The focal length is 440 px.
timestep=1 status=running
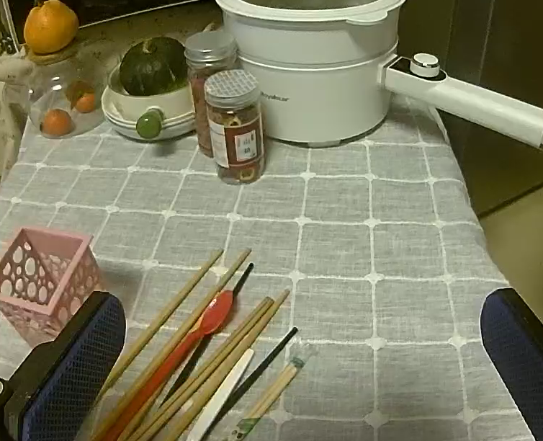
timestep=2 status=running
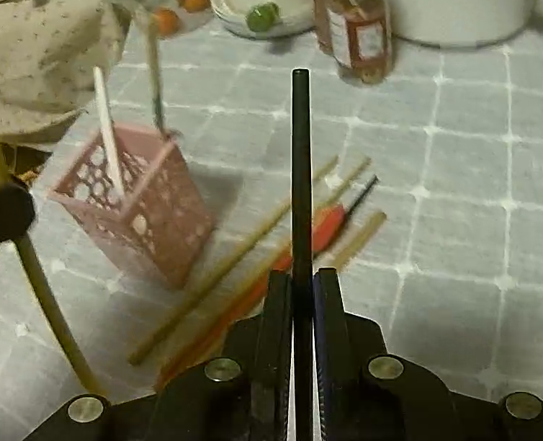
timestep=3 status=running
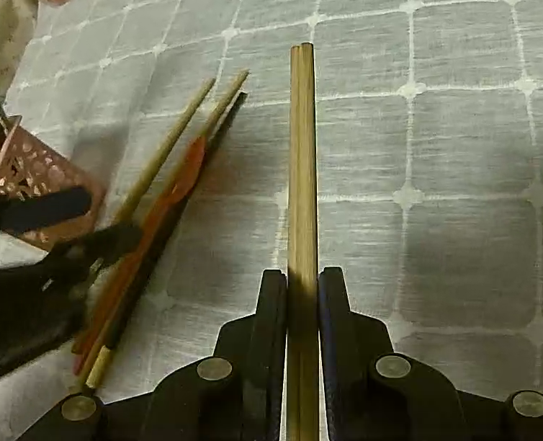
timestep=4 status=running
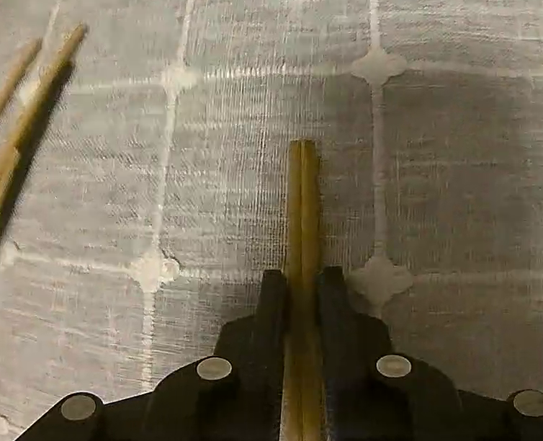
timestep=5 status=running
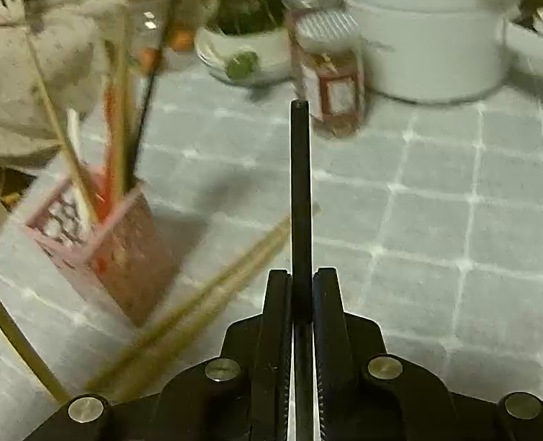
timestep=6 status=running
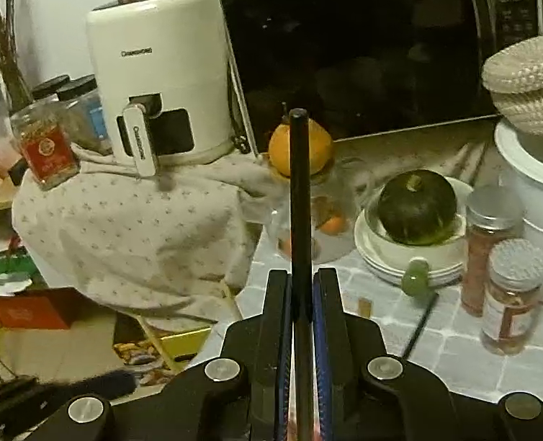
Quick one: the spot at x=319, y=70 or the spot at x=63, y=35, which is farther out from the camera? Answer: The spot at x=63, y=35.
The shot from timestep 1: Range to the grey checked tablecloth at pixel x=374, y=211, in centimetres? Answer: 46.7 cm.
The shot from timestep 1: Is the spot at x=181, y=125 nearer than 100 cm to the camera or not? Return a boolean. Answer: True
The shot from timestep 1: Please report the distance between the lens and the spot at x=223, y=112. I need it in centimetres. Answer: 45.1 cm.
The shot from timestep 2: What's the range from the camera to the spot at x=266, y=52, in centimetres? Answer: 49.1 cm.
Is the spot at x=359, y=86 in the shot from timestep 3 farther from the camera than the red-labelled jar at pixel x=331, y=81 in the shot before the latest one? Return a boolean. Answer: False
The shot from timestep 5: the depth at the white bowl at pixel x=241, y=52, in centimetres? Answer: 47.0 cm.
